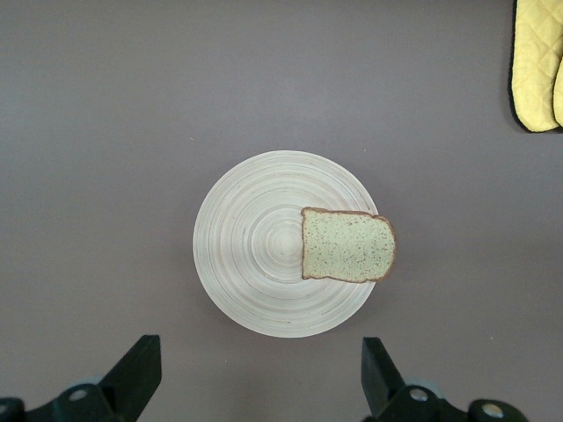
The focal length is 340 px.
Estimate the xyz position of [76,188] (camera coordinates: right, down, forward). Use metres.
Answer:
(-0.352, -0.045, 0.572)

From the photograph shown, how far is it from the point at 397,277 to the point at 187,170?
0.39 metres

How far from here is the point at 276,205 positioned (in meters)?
0.55

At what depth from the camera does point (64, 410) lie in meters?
0.10

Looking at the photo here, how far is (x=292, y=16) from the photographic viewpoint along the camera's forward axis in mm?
523

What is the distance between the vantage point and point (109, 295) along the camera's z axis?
1.948ft

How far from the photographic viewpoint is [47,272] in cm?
59.3

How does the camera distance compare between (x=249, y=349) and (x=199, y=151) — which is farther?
(x=249, y=349)

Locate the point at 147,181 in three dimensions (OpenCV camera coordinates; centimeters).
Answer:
(-22.8, -5.6, 56.7)

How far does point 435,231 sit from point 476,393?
29.6cm

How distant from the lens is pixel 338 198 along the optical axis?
53.0 cm

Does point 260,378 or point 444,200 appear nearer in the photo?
point 444,200

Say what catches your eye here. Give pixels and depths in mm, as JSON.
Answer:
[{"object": "plate", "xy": [255, 255], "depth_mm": 565}]

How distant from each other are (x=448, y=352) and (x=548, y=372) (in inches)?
6.66

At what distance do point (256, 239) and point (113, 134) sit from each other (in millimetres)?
292

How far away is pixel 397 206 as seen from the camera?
1.817ft

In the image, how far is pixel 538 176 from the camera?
0.54 metres

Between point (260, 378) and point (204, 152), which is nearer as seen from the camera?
point (204, 152)
